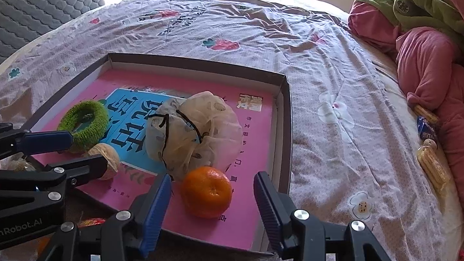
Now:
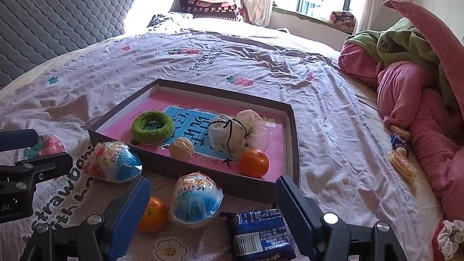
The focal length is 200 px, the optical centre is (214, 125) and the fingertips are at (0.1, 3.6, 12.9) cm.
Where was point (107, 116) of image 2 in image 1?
[41, 111]
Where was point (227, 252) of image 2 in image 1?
out of view
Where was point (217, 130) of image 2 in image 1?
[155, 130]
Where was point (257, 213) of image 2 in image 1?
out of view
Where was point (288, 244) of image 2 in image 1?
out of view
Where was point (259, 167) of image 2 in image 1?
[209, 205]
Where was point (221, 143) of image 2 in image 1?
[159, 152]
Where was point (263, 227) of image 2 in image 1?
out of view
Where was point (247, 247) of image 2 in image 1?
out of view
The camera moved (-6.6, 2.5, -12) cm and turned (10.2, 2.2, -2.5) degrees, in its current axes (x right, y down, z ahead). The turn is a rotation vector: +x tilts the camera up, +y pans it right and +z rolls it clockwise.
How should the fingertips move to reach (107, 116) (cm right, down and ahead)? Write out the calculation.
Same point in image 1: (41, 111)
Lens distortion: too large to triangulate
Depth by eye: about 30.1 cm
Right of the camera: about -17.8 cm
Down from the camera: about -1.5 cm
From the fingertips = (right, down, depth) - fingertips = (-17.8, -1.5, 30.1) - (0.1, 3.6, 12.9) = (-17.9, -5.1, 17.2) cm
Would closing now pinch that exact spot? no
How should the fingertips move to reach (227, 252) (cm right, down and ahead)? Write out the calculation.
Same point in image 1: out of view, so can't triangulate
Depth by eye: about 17.2 cm
Right of the camera: about 1.4 cm
Down from the camera: about 12.8 cm
From the fingertips = (right, down, depth) - fingertips = (1.4, 12.8, 17.2) - (0.1, 3.6, 12.9) = (1.3, 9.2, 4.3) cm
Would closing now pinch that exact spot? no
